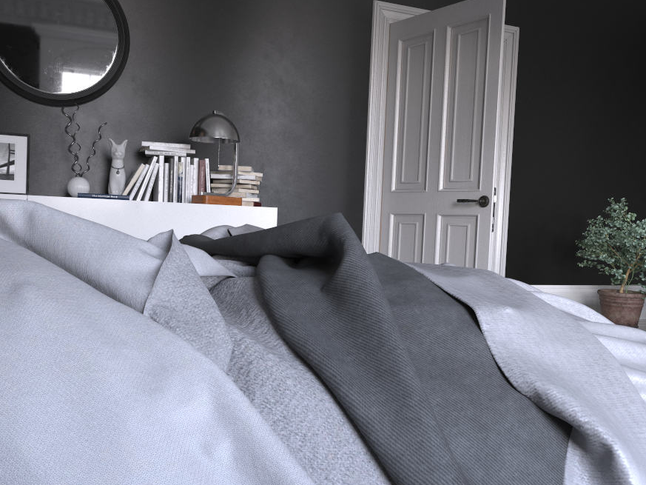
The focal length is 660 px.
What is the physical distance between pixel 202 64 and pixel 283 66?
609 millimetres

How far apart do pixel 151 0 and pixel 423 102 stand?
2.05 meters

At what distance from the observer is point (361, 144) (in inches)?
203

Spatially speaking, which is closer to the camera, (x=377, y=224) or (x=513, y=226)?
(x=377, y=224)

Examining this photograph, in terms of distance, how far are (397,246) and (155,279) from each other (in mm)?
4244

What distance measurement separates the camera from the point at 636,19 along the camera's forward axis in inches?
244

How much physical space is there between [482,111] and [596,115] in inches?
84.2

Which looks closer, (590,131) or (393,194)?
(393,194)

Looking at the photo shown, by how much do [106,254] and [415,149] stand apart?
4.18 metres

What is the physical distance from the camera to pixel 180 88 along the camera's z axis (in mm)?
4582

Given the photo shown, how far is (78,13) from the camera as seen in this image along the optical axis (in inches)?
168

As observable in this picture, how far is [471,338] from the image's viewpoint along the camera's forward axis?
0.98m

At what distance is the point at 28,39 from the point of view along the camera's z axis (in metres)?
4.17

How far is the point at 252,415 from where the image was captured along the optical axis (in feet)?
2.52

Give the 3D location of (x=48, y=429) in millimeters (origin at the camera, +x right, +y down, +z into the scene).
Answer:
(-301, 204, 710)

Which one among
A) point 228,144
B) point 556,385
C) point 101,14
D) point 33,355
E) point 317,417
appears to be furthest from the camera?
point 228,144

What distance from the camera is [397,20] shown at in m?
5.22

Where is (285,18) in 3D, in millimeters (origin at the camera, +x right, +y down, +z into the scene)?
(-278, -1641, 4860)

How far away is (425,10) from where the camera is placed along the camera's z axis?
17.4ft

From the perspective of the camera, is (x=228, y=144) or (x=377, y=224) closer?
(x=228, y=144)

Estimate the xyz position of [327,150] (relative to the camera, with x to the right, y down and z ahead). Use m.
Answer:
(0.03, -0.70, 5.04)

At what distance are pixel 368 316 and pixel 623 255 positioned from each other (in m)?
5.57

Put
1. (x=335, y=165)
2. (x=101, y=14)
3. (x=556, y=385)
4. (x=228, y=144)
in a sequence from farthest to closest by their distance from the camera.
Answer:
(x=335, y=165), (x=228, y=144), (x=101, y=14), (x=556, y=385)
